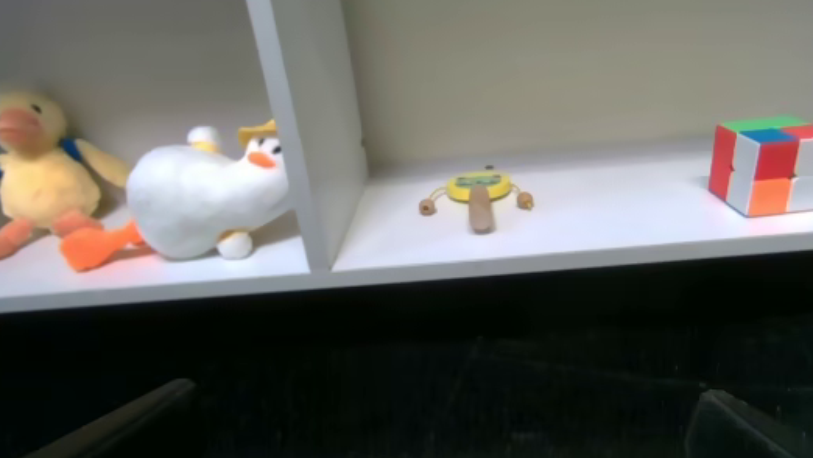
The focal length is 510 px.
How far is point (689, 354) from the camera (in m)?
0.337
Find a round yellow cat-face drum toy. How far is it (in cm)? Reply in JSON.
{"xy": [475, 187], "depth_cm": 38.0}
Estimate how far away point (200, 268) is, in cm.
32.9
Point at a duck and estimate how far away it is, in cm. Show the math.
Pixel: (206, 198)
Opposite edges: (169, 145), (178, 259)
Apparent size = √((178 − 169)² + (259 − 145)²) = 114 px
Actual size ≈ 7.6 cm
Depth = focal length × actual size / apparent size = 510 × 7.6 / 114 = 34.0 cm
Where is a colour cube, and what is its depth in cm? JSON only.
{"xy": [773, 153], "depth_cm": 30.3}
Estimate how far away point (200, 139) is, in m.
0.345
